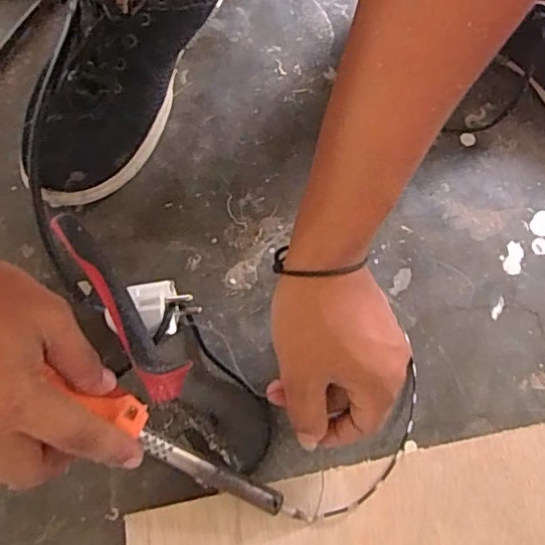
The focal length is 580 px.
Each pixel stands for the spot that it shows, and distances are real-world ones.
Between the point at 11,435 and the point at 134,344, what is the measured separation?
3.61 inches

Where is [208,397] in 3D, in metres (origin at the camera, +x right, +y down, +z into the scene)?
(-0.041, 0.081, 0.412)

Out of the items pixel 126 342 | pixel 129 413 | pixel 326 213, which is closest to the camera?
pixel 326 213

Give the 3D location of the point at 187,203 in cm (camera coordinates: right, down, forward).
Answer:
(-6.5, -5.7, 46.1)

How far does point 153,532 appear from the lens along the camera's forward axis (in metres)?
0.371

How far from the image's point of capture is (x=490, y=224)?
1.422 ft

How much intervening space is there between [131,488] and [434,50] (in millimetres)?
322

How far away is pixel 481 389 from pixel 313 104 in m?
0.263

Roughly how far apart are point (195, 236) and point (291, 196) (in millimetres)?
80

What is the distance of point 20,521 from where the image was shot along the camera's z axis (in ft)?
1.300

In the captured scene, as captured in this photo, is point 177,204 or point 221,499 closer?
point 221,499

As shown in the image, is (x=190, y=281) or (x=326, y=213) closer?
(x=326, y=213)

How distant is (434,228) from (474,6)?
22.5 centimetres

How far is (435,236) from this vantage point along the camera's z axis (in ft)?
1.430

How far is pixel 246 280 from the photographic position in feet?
1.429

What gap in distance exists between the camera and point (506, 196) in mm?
441

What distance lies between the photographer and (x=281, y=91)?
19.20 inches

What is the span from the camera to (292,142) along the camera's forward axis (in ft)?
1.539

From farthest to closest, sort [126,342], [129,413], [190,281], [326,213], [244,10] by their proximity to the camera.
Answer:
[244,10]
[190,281]
[126,342]
[129,413]
[326,213]

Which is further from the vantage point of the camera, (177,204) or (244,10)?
(244,10)

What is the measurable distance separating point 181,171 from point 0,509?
10.07 inches

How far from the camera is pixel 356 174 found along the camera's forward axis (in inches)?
11.03

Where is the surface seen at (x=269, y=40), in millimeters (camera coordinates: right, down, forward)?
(-1, -211, 503)
